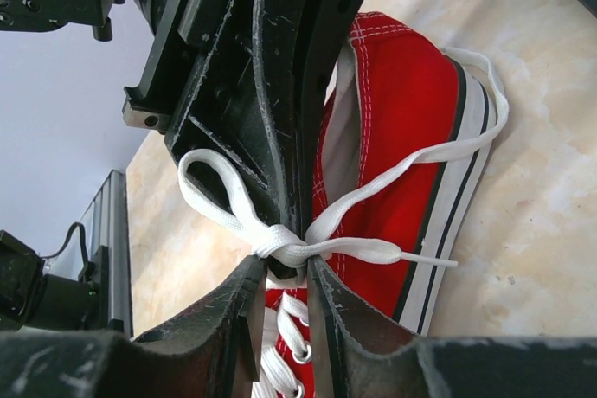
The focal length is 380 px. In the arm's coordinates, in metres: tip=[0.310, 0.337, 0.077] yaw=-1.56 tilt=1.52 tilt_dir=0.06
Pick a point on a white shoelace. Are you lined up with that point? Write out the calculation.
White shoelace: pixel (273, 241)
Going straight down, the gripper lands at: (283, 261)
Offset right in the image ~ 0.010 m, ignoring height (the point only appears left of the landing spot because of the viewpoint)
Offset up in the image ~ -0.003 m
Image right, in the arm's axes = (cos(yaw), sin(yaw)) = (cos(-1.56), sin(-1.56)) = (0.011, -1.000)
Image up, in the arm's axes = (-sin(yaw), cos(yaw)) = (1.000, 0.011)
Move = offset right * image right + offset up * image up = 0.010 * (0.011, -1.000) + (-0.003) * (1.000, 0.011) = (-0.003, -0.010) m
Goal = tip + move = (0.310, 0.337) + (-0.003, -0.010) = (0.307, 0.327) m
Length of the move = sqrt((-0.003)**2 + (-0.010)**2) = 0.010 m
Lined up (within 0.02 m)? 0.010 < 0.02, so yes
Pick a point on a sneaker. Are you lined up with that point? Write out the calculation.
Sneaker: pixel (408, 104)
Going straight down, the gripper lands at: (283, 261)
Offset right in the image ~ 0.059 m
Offset up in the image ~ 0.060 m
Image right, in the arm's axes = (cos(yaw), sin(yaw)) = (cos(-1.56), sin(-1.56)) = (0.011, -1.000)
Image up, in the arm's axes = (-sin(yaw), cos(yaw)) = (1.000, 0.011)
Move = offset right * image right + offset up * image up = 0.059 * (0.011, -1.000) + 0.060 * (1.000, 0.011) = (0.061, -0.058) m
Goal = tip + move = (0.310, 0.337) + (0.061, -0.058) = (0.371, 0.279) m
Length of the move = sqrt(0.061**2 + (-0.058)**2) = 0.084 m
Lined up (within 0.02 m)? 0.084 >= 0.02, so no
